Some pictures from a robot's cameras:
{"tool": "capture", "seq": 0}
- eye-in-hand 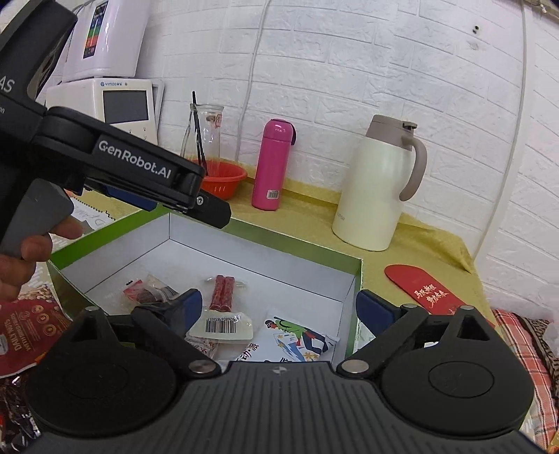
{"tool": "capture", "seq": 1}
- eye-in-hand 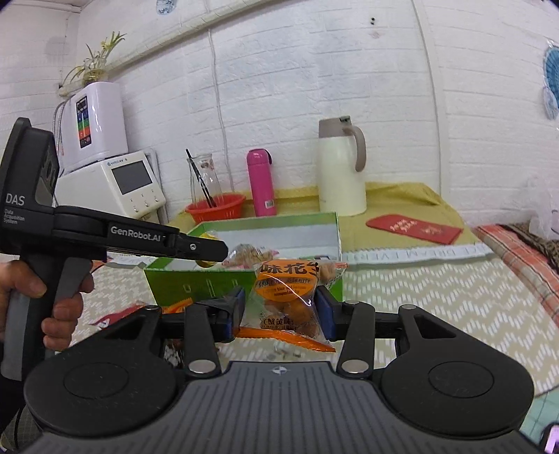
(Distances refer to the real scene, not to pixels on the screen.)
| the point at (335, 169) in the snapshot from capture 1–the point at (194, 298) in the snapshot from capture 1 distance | 471 mm. |
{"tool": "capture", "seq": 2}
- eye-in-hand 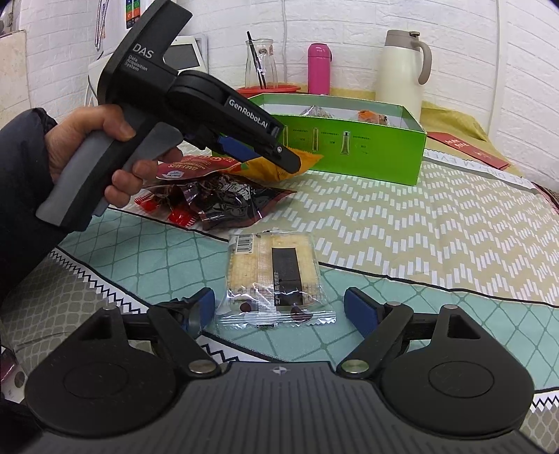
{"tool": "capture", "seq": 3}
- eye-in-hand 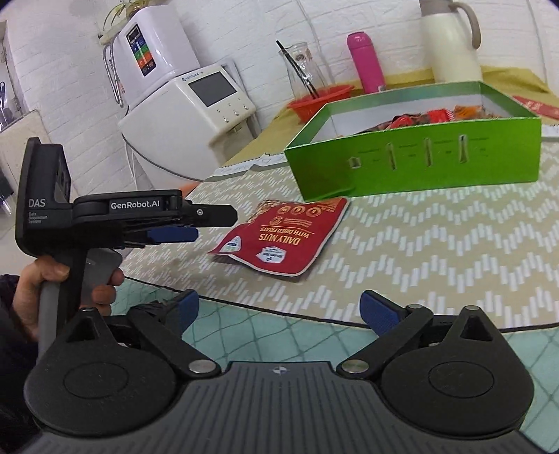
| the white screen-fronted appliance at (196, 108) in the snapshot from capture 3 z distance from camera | 643 mm. |
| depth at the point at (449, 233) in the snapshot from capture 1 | 462 mm. |
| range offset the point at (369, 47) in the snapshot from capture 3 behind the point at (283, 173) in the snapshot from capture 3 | 86 mm. |
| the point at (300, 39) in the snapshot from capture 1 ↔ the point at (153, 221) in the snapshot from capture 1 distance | 805 mm. |
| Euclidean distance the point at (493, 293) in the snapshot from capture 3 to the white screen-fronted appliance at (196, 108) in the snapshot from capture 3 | 740 mm. |
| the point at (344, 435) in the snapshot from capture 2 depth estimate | 35 mm. |
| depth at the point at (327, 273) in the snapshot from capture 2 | 182 mm. |
